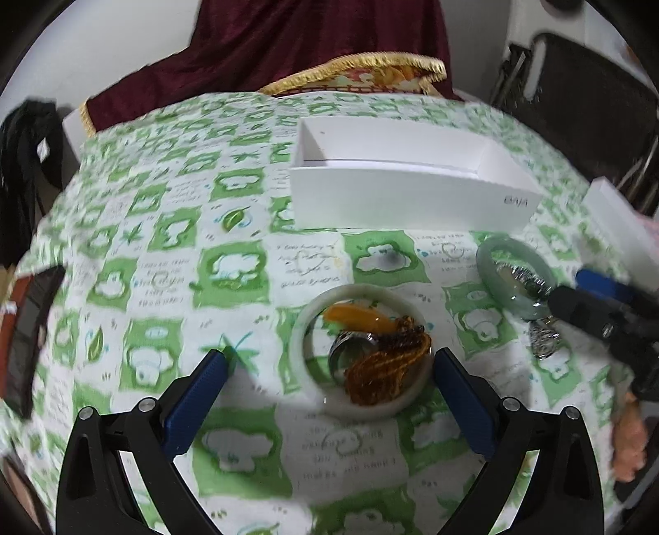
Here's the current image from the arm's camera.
Between the spot at <334, 223> and the spot at <451, 124>, the nearer to the camera turns out to be the spot at <334, 223>.
The nearer to the camera, of the spot at <414, 86> and the spot at <293, 402>, is the spot at <293, 402>.
Measured in 3D, the distance from the spot at <244, 246> to the spot at <323, 92> is 14.5 inches.
The real-world distance between the spot at <194, 422> and the spot at <334, 223> is approximately 5.3 inches.
A string stretched from the spot at <293, 402> to the spot at <451, 124> would measure 16.0 inches.
The range from the camera to the spot at <323, 92> is 13.9 inches.
The estimated depth of the spot at <194, 422> from the camera is 2.9 inches.
In camera coordinates, the spot at <244, 246> has a depth of 5.9 inches.
